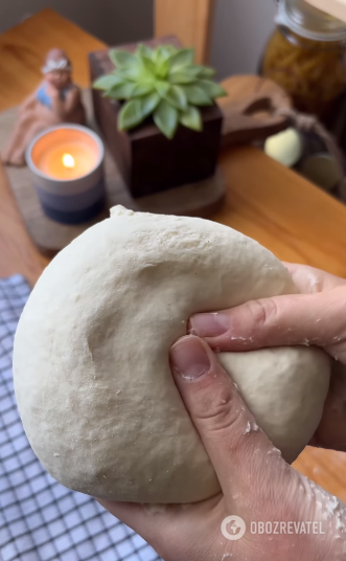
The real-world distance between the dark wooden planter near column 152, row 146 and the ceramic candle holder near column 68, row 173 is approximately 0.08 m.
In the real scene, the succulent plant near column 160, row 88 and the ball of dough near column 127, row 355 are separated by 0.29 m, point to point.
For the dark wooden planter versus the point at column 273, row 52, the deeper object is the point at column 273, row 52.
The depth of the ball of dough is 0.44 m.
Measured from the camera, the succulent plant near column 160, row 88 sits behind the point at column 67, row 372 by 0.20 m.
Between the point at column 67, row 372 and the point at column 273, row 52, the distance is 0.53 m.
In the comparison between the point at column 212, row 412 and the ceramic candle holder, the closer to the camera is the point at column 212, row 412.
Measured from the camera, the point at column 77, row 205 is 0.65 m away.
